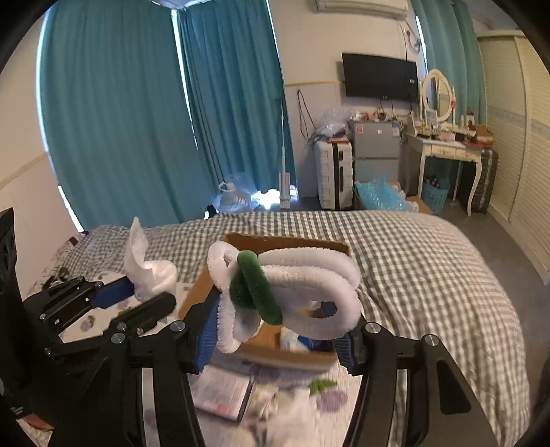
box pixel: <261, 347>
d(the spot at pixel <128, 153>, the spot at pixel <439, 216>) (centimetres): 250.4
